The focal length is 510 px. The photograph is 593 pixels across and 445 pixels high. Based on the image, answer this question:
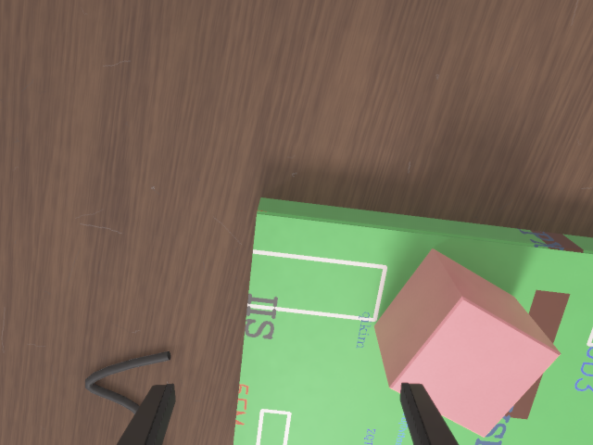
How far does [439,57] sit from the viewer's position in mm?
198

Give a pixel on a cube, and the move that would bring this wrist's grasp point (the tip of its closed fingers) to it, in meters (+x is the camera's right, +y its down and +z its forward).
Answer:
(461,343), offset (0.058, -0.011, 0.014)

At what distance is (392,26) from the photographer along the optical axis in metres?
0.194

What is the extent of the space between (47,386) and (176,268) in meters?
0.095

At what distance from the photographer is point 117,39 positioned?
0.197m

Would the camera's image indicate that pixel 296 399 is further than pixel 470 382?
Yes

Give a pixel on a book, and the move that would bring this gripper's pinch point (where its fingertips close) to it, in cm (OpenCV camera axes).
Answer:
(368, 261), offset (3.2, -3.6, 5.0)

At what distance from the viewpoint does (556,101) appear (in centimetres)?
20.3

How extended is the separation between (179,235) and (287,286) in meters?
0.054

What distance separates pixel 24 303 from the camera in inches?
9.33

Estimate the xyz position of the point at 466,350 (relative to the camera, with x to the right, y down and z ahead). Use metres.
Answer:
(0.058, 0.044, 0.171)

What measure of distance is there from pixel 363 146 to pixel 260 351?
3.90 inches

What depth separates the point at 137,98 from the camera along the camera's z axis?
0.671ft

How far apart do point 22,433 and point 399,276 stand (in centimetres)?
21.0

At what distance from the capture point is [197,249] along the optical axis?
0.227 meters

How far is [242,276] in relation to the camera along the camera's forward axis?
0.231m

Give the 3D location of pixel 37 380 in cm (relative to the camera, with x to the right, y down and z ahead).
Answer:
(-12.8, 7.8, 25.1)
